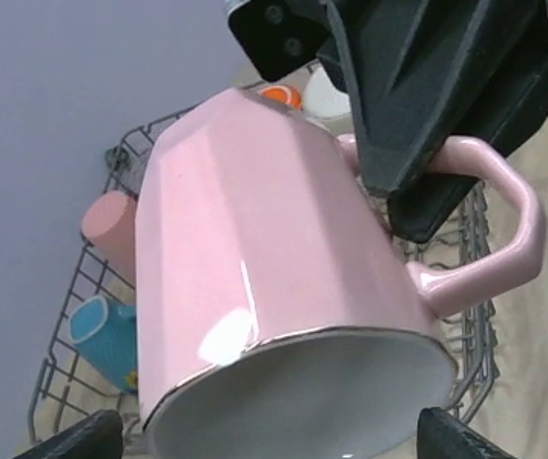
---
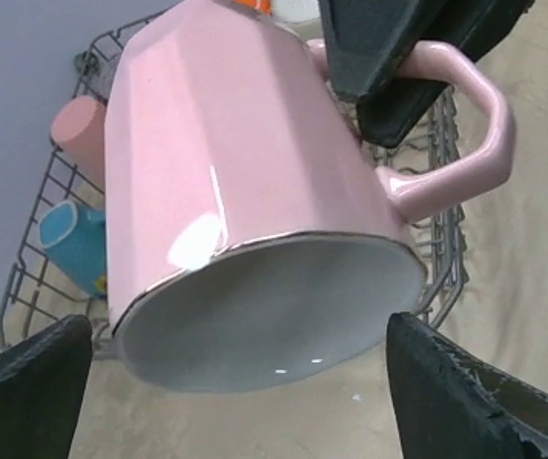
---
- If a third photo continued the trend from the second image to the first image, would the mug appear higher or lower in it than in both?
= lower
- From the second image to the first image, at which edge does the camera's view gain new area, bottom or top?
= top
